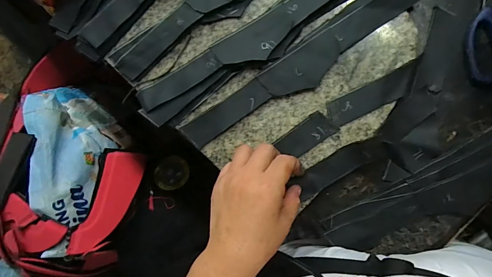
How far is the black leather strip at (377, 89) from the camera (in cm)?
33.3
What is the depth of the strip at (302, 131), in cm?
34.4
